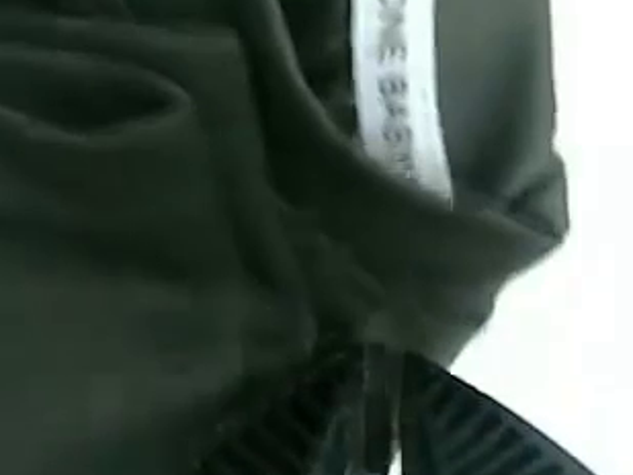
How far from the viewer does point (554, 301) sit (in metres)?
0.14

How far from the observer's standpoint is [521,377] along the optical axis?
140mm

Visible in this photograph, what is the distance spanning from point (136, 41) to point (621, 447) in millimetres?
94

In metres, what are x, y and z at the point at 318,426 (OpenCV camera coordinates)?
(0.000, 0.023, 0.111)

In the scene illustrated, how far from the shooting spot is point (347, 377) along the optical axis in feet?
0.39

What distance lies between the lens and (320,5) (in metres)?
0.10

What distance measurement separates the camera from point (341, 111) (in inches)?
4.25

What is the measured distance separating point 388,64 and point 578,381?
64 millimetres

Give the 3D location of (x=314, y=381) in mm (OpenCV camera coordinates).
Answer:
(0, 19, 120)

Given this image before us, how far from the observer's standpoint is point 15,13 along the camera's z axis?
0.363ft

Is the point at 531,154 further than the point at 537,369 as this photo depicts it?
No

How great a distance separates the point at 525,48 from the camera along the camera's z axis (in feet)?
0.35

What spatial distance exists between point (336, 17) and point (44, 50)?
0.03m

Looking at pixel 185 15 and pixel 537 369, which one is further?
pixel 537 369

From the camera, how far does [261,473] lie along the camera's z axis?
4.03 inches
